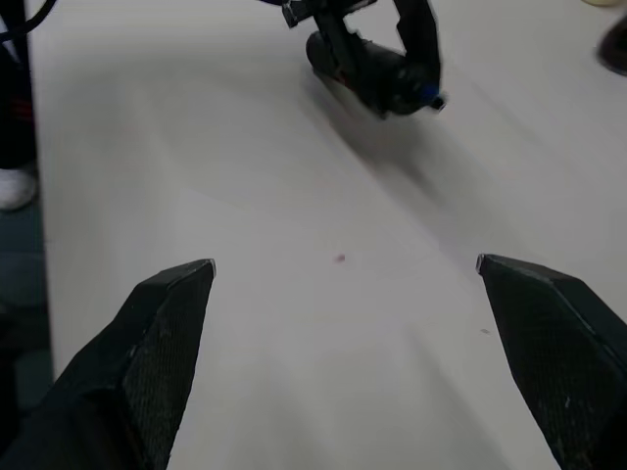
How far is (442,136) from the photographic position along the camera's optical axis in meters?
0.301

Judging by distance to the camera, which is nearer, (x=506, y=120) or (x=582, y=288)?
(x=582, y=288)

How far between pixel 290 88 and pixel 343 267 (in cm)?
17.0

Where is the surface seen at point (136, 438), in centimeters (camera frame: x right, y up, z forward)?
(-2.7, -3.2, 6.0)

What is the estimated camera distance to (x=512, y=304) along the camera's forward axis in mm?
87

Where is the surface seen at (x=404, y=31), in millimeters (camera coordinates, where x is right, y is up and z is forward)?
(60, 128, 240)

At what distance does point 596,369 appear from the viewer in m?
0.062

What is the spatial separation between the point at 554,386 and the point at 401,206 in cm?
19.8

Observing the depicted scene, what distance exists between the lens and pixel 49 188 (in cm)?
25.1

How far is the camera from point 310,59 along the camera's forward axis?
1.075 feet

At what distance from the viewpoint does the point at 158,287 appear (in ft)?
0.248

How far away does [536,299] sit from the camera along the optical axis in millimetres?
78

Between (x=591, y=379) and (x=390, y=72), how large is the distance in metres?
0.206

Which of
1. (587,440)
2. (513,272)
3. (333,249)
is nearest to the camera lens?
(587,440)

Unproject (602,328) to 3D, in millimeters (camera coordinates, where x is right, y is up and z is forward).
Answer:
(49, -16, 64)

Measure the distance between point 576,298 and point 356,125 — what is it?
0.825 feet

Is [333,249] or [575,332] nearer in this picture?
[575,332]

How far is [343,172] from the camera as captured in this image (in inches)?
10.85

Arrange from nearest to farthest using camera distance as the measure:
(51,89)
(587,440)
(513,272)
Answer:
(587,440), (513,272), (51,89)

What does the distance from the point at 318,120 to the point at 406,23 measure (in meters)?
0.093

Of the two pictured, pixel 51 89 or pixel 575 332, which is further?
pixel 51 89

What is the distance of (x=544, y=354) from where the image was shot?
75 millimetres
